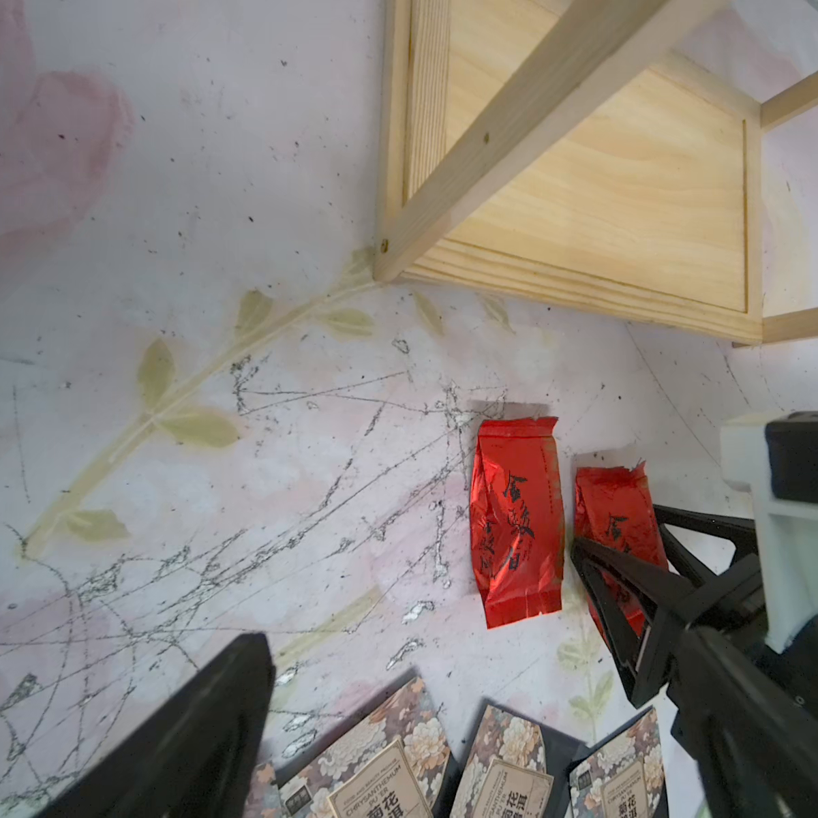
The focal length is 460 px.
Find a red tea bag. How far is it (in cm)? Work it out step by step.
Location: (517, 509)
Edge pixels: (470, 525), (563, 520)
Apparent span = √((563 − 470)² + (525 − 520)²) = 93 px
Real span ≈ 5.3 cm
Depth = focal length × real span ÷ apparent span = 460 × 5.3 ÷ 93 = 26.2 cm
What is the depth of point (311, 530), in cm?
21.5
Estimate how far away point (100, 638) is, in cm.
17.7
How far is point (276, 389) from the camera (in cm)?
21.1
